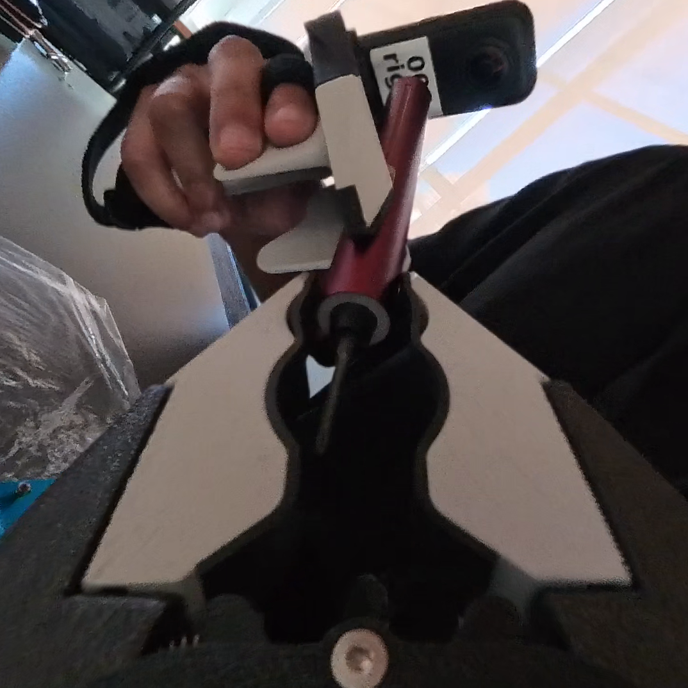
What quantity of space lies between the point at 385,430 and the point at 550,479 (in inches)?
9.26

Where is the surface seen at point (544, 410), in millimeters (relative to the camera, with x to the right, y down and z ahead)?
(34, 11, 86)

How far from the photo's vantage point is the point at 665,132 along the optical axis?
6.076 feet

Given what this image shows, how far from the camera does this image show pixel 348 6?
388.2cm

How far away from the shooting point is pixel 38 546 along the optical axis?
6.9cm

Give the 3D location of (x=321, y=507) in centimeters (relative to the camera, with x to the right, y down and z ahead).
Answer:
(-1.1, 9.6, 30.6)

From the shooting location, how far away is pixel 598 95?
2.11 meters

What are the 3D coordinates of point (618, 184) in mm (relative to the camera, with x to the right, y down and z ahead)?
(177, -102, 319)

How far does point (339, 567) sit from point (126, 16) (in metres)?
2.28

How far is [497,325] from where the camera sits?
30.9 cm

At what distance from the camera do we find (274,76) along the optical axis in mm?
187

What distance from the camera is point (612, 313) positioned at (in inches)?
10.92

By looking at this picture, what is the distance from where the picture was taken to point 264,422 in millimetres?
86

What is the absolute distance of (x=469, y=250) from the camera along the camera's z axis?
378mm
